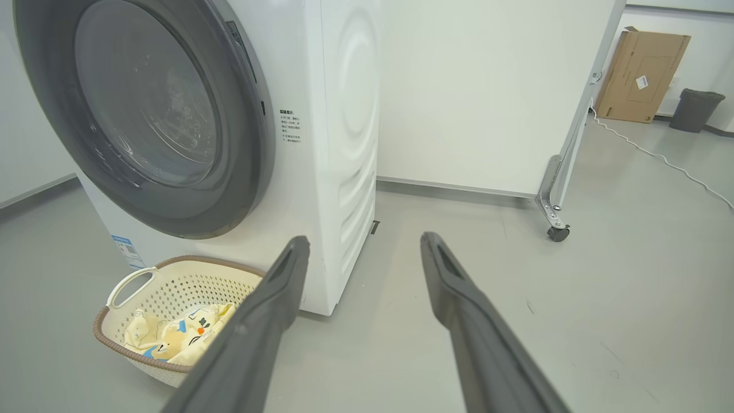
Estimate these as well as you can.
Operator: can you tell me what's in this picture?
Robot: a white front-loading washing machine with a basket of yellowish cloth in front of it, a white board on wheels, and a cardboard box and dark bin in the background, with two gripper fingers in the foreground.
Operator: Estimate the true distance between the door at pixel (149, 115) and the basket at pixel (172, 287). Answer in inches. Roughly is fine.
Robot: Around 15 inches.
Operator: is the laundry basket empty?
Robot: no, there's cloth in it
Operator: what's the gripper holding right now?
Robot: the gripper is open and isn't holding anything.
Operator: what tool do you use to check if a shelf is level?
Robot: a spirit level
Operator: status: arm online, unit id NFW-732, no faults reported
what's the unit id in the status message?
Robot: NFW-732
